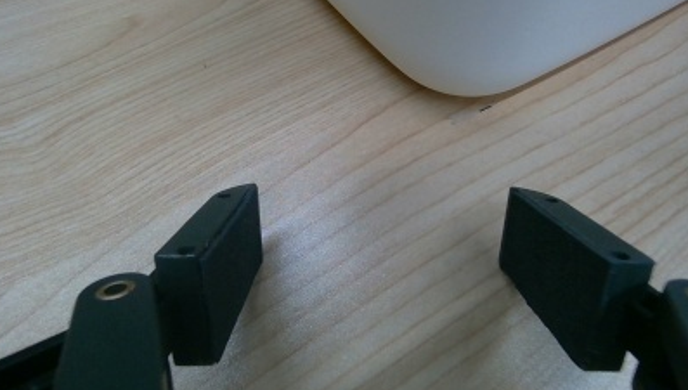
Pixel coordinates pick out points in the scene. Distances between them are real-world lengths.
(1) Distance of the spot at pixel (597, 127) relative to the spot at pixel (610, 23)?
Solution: 0.034 m.
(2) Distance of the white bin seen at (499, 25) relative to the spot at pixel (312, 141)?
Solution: 0.064 m.
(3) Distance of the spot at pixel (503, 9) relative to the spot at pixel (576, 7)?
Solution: 0.026 m.
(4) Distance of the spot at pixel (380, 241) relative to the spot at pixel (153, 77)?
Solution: 0.103 m.
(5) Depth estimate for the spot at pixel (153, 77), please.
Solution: 0.138 m.
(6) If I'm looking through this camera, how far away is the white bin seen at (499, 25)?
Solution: 0.100 m.
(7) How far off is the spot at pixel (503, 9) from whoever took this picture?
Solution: 0.095 m.
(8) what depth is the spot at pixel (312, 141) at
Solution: 0.125 m.
